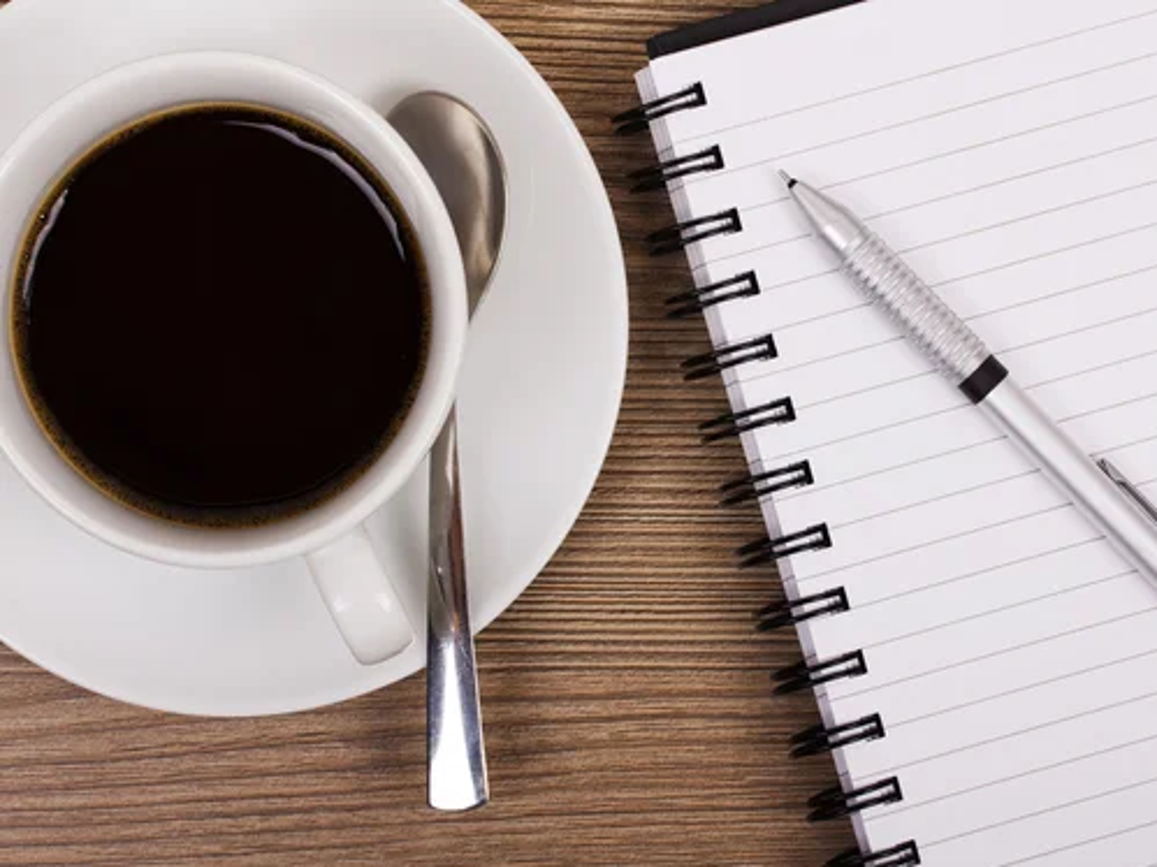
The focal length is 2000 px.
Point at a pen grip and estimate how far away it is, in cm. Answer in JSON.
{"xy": [917, 307], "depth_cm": 37.9}
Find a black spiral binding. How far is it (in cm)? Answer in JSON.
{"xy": [768, 487], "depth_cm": 38.6}
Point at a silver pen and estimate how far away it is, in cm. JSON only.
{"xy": [1053, 446], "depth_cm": 38.3}
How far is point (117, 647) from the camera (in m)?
0.368
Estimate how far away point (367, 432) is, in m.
0.360
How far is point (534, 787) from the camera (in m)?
0.401
